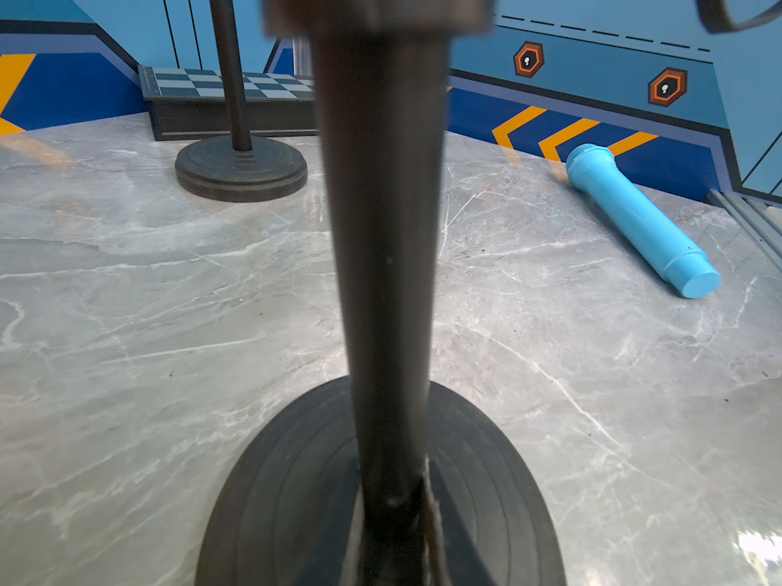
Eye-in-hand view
| the dark pole @ x=233, y=78 distance (gripper tips) | 302 mm |
